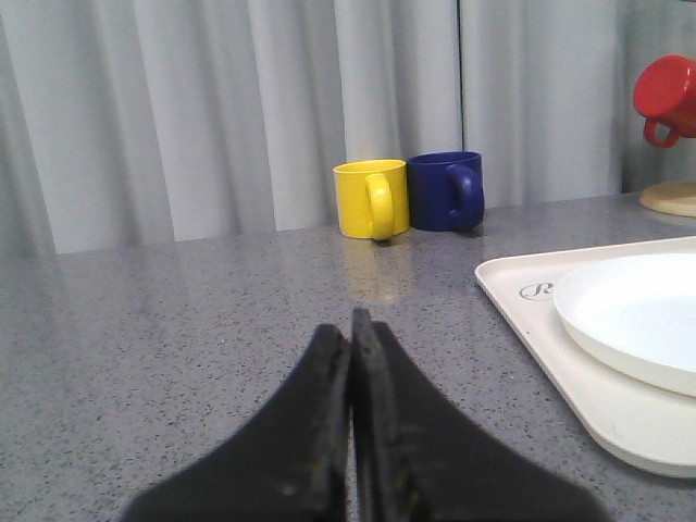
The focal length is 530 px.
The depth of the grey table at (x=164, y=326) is 442 millimetres.
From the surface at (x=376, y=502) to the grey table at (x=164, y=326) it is 393 millimetres.
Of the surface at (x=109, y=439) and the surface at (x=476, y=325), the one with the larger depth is the surface at (x=476, y=325).
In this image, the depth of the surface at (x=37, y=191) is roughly 699 millimetres.
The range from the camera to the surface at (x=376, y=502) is 82 millimetres.
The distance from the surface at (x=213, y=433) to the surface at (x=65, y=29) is 569 millimetres.
